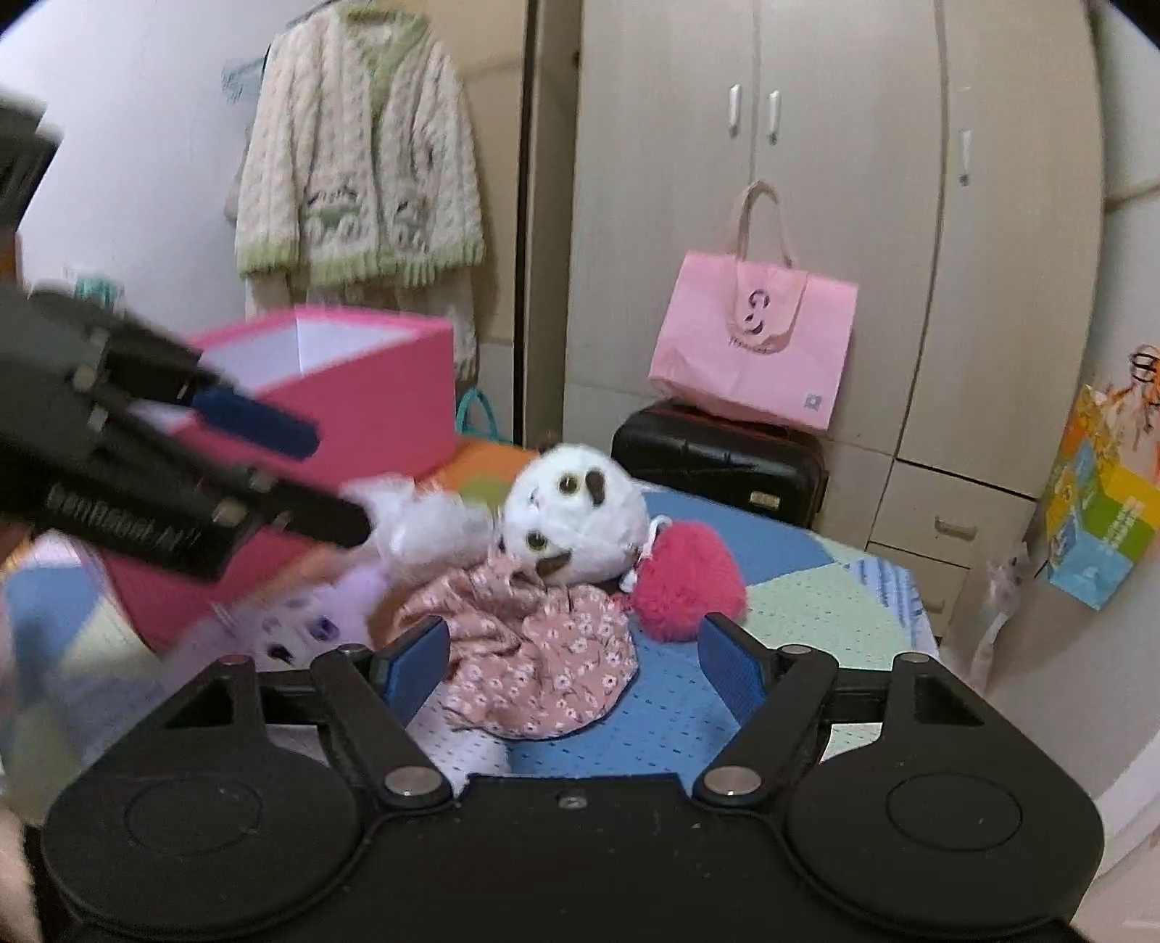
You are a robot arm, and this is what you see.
Q1. If the left half of the photo were blacked out, could you still see the part of the pink box @ (x=362, y=392)?
A1. no

Q2. If the purple plush @ (x=312, y=610) tows the white plush cat @ (x=573, y=516) behind it, which way is the pair heading in the image, right or left?
A2. left

Q3. Which way would you flick the white plush cat @ (x=573, y=516), left or right from the camera's view, to widen its gap to the purple plush @ (x=312, y=610)?
A3. right

